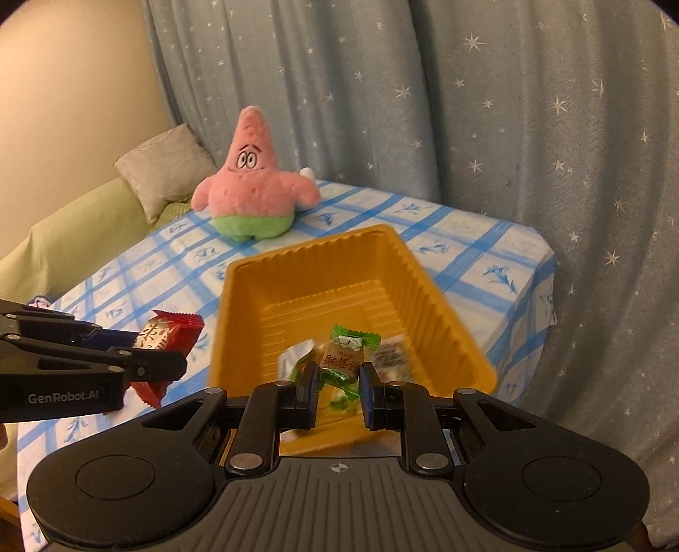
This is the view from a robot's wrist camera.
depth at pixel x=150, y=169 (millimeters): 1193
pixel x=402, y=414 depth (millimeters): 94
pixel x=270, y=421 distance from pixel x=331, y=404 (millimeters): 207
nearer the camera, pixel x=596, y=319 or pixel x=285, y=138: pixel x=596, y=319
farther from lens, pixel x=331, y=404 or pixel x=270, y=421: pixel x=331, y=404
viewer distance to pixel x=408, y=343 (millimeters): 319
